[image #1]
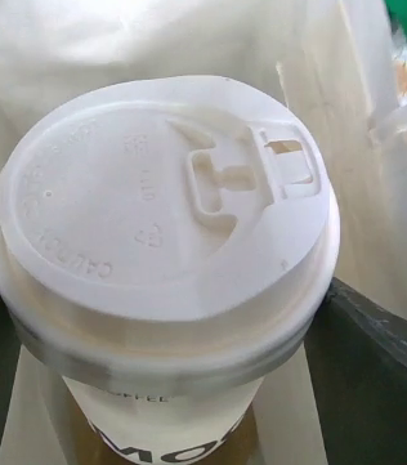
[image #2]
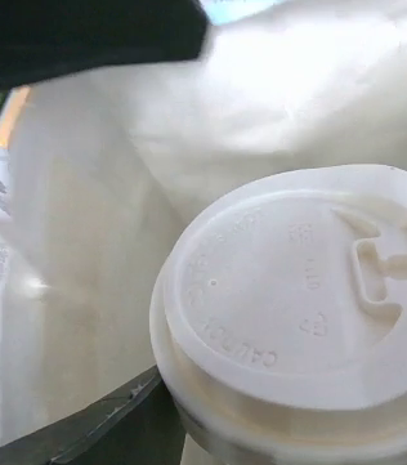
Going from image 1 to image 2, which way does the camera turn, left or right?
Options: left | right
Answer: left
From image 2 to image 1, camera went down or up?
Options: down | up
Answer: down
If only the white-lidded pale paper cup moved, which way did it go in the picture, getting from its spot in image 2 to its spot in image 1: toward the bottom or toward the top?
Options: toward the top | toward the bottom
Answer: toward the top
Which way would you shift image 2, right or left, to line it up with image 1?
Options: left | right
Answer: left
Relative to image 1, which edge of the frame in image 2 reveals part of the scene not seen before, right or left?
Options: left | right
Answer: left
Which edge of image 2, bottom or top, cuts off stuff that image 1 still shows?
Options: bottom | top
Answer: bottom
